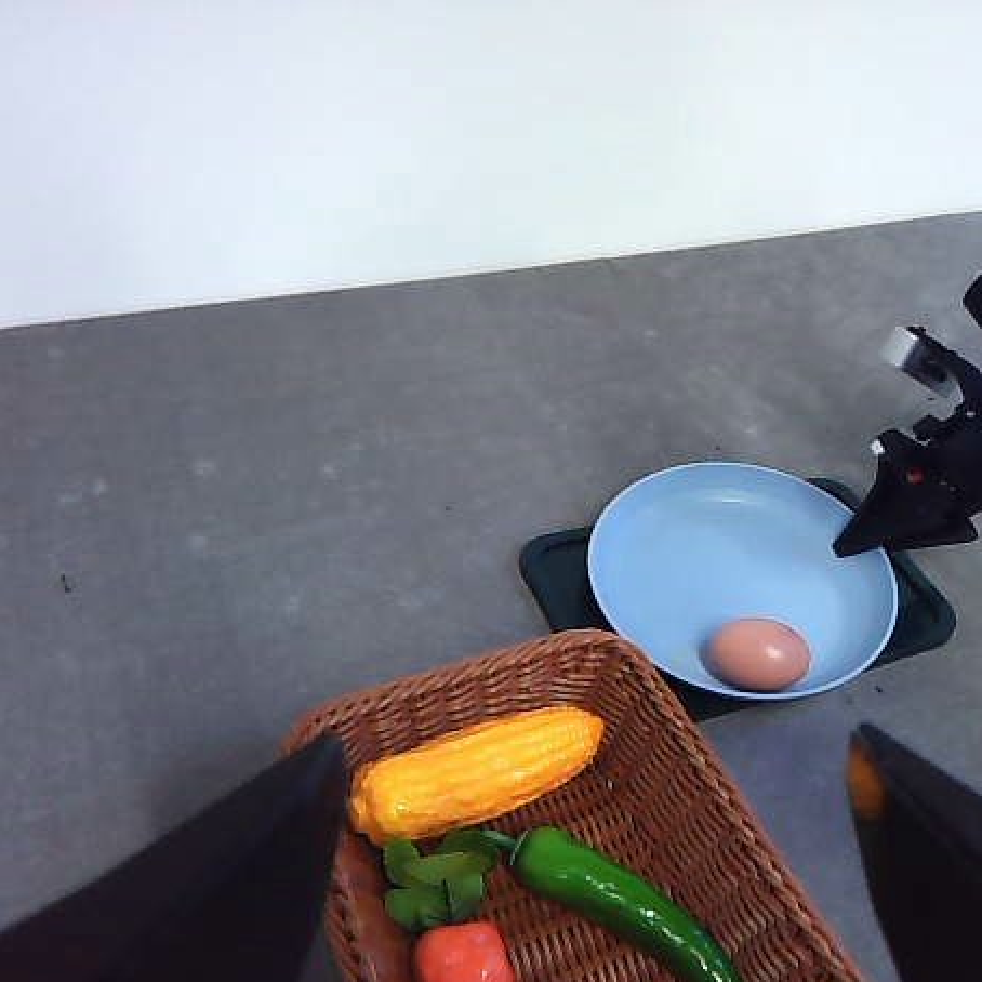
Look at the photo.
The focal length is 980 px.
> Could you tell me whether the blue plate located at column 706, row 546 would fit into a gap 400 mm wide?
yes
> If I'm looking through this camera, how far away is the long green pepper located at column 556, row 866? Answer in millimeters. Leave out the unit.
461
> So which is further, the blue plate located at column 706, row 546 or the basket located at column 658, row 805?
blue plate
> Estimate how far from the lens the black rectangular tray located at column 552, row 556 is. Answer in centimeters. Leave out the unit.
66.5
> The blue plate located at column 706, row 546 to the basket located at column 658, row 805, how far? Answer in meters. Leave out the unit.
0.230
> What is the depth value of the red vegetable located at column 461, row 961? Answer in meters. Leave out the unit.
0.416
